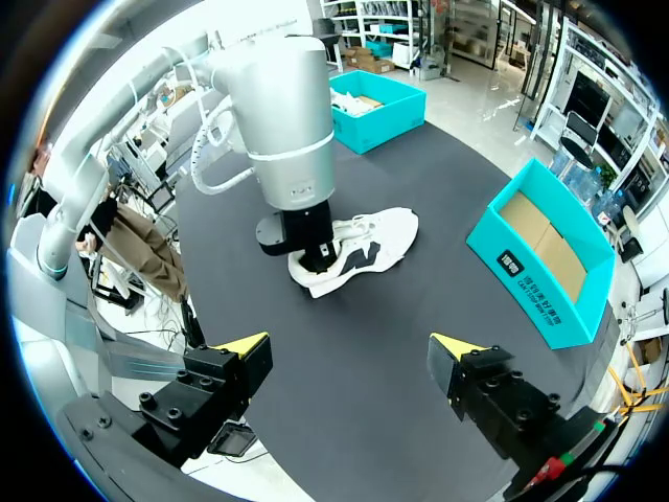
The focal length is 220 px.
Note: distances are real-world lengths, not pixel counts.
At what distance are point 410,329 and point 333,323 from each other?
15.5cm

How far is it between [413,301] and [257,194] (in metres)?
0.538

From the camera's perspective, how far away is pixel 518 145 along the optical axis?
5.310 feet

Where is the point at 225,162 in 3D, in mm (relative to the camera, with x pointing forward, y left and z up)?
(734, 517, 388)

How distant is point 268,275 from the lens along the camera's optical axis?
0.498 meters

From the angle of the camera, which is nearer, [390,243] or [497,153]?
[390,243]

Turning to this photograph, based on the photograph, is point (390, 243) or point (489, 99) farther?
point (489, 99)

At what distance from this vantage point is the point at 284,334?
0.437 m

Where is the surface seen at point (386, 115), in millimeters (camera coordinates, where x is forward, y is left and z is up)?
(546, -103, 418)

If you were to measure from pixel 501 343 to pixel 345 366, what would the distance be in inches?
13.18

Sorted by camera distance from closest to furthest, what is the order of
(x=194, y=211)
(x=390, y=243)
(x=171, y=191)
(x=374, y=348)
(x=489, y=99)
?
(x=374, y=348)
(x=390, y=243)
(x=194, y=211)
(x=171, y=191)
(x=489, y=99)

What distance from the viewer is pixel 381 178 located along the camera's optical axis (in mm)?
572

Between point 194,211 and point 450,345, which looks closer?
point 450,345

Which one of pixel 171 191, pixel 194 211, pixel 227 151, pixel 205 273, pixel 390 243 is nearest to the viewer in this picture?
pixel 390 243

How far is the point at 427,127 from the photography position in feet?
2.156

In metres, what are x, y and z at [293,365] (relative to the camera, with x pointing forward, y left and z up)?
(0.407, 0.121, -0.226)

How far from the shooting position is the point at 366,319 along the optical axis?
43.0cm

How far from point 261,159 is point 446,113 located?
2558 mm

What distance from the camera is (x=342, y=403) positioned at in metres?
0.365

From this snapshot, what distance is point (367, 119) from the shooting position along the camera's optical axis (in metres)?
0.521

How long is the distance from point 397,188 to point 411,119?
0.298 m

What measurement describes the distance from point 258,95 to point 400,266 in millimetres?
408

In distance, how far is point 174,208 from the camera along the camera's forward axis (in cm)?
144.2
